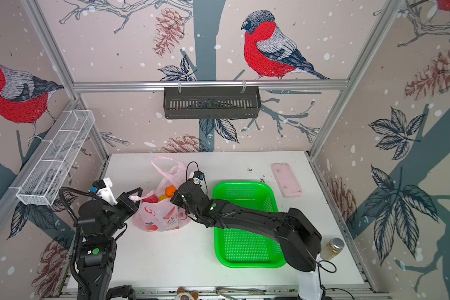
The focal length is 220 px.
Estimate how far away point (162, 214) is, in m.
0.819
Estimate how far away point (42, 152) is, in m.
0.749
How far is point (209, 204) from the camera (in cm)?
69.7
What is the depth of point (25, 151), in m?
0.737
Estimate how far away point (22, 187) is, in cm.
65.4
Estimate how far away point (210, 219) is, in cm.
63.8
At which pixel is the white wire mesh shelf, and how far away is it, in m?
(50, 164), 0.779 m
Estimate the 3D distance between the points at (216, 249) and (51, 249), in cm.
63.2
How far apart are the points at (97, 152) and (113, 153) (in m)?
0.085
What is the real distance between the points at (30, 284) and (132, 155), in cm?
73.1
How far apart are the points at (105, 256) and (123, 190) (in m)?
0.603
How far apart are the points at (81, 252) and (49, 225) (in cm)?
42.0
